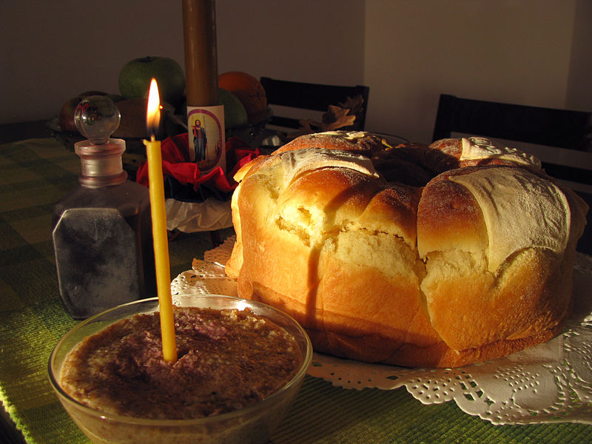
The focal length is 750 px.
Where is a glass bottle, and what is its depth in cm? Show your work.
Pixel: (101, 223)
Edge pixels: (99, 96), (103, 309)
Apparent span = √((103 − 99)² + (309 − 96)²) = 213 px
Physical span ≈ 17.5 cm
Depth = focal length × physical span / apparent span = 750 × 17.5 / 213 = 61.6 cm
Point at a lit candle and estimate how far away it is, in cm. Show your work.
Pixel: (159, 223)
Edge pixels: (152, 78), (170, 360)
Apparent span = √((170 − 152)² + (360 − 78)²) = 283 px
Physical span ≈ 16.9 cm
Depth = focal length × physical span / apparent span = 750 × 16.9 / 283 = 44.8 cm
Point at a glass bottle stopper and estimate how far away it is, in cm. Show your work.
Pixel: (99, 143)
Edge pixels: (95, 95), (103, 186)
Apparent span = √((103 − 95)² + (186 − 95)²) = 91 px
Physical span ≈ 7.4 cm
Depth = focal length × physical span / apparent span = 750 × 7.4 / 91 = 61.0 cm
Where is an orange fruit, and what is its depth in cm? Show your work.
Pixel: (246, 93)
Edge pixels: (228, 72), (264, 116)
Apparent span = √((264 − 228)² + (116 − 72)²) = 57 px
Physical span ≈ 7.5 cm
Depth = focal length × physical span / apparent span = 750 × 7.5 / 57 = 98.7 cm
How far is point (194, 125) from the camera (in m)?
0.748
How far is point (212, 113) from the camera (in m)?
0.746
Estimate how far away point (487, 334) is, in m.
0.553
